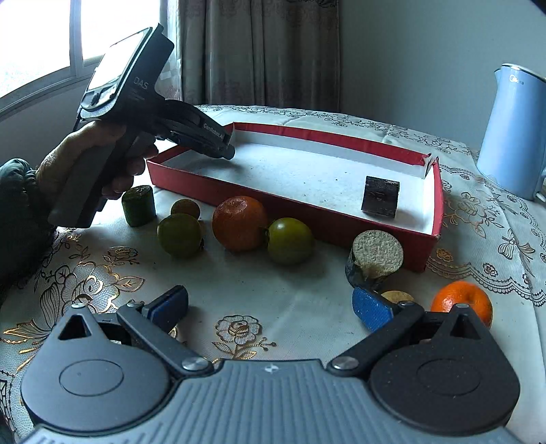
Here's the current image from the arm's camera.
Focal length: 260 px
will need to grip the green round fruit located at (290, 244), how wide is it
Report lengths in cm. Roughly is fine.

I'd put it at 3 centimeters.

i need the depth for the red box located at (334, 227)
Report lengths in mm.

Estimated at 185 millimeters.

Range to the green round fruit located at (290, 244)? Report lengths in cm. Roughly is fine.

About 17 centimeters from the camera.

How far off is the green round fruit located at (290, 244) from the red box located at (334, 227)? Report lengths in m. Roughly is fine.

Estimated: 0.04 meters.

